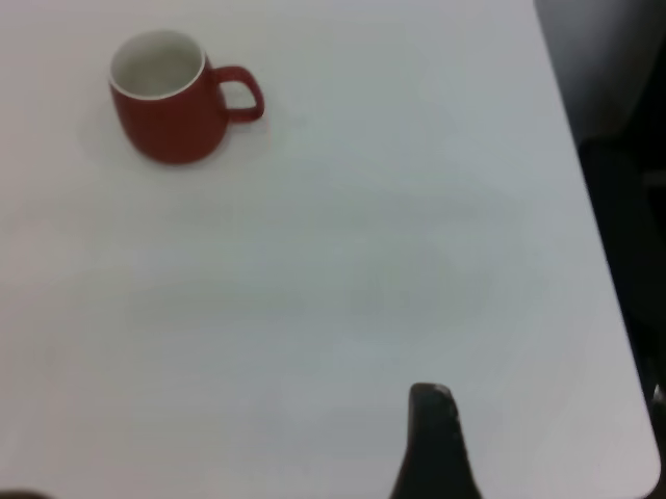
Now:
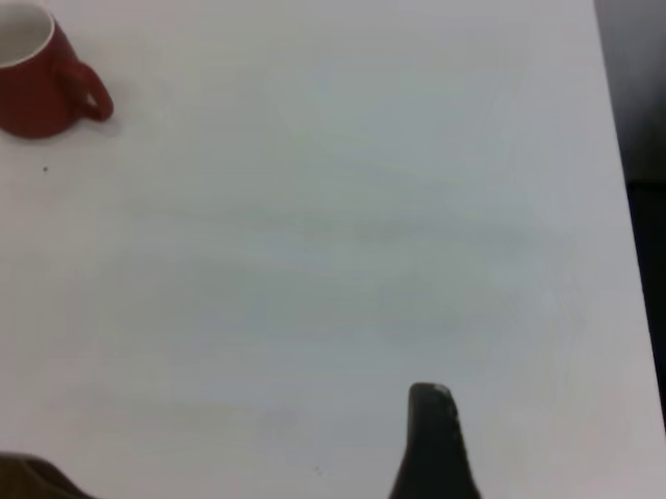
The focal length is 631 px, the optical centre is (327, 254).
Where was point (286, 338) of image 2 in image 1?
[260, 345]
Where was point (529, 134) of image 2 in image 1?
[477, 113]
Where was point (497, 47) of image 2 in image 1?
[437, 29]
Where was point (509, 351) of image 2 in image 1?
[480, 330]
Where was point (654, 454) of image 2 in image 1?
[630, 413]
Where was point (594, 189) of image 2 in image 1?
[546, 160]
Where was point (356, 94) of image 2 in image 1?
[303, 92]
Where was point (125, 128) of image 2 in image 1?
[74, 153]
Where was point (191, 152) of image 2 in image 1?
[144, 170]
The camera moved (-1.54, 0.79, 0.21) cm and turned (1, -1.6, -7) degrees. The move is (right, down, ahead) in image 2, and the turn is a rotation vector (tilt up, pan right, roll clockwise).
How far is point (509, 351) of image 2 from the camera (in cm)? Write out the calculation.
Match in image 1: (480, 330)
Lens distortion: small
Corrected for the turn = (480, 330) rotated by (-1, 1.6, 7) degrees = (488, 361)
Shift in x = 488 - 509 = -21 px
Pixels from centre = 488 - 327 = 161 px
Depth = (focal length * move right - pixels from centre * move ahead) / shift = (631 * (-1.54) - 161 * 0.21) / (-21) = (-971.74 - 33.81) / (-21) = -1005.55 / (-21) = 47.9 cm
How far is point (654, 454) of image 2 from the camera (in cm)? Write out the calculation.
Match in image 1: (630, 413)
Lens distortion: small
Corrected for the turn = (630, 413) rotated by (-1, 1.6, 7) degrees = (631, 465)
Shift in x = 631 - 654 = -23 px
Pixels from centre = 631 - 327 = 304 px
Depth = (focal length * move right - pixels from centre * move ahead) / shift = (631 * (-1.54) - 304 * 0.21) / (-23) = (-971.74 - 63.84) / (-23) = -1035.58 / (-23) = 45.0 cm
